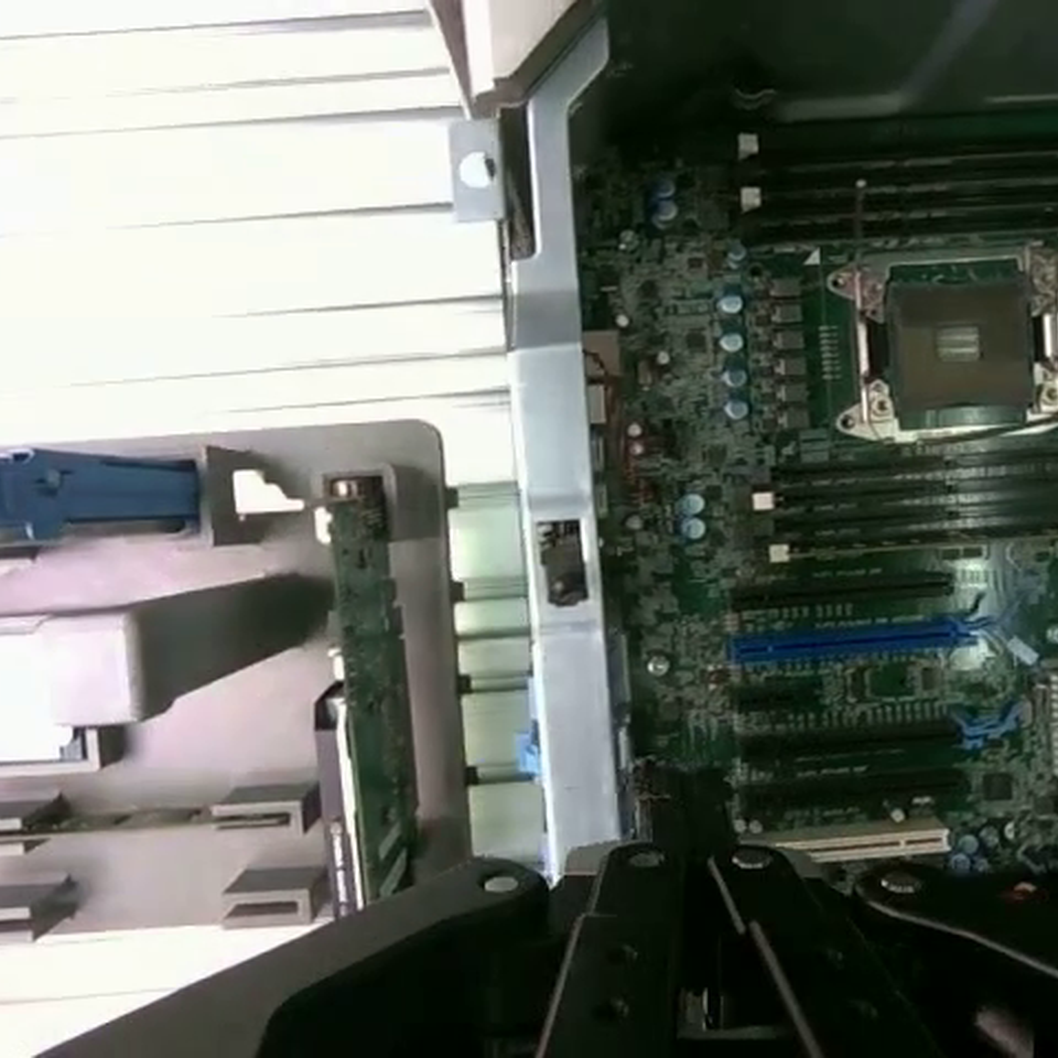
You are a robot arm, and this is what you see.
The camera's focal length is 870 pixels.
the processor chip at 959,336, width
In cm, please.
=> 5.8 centimetres wide.
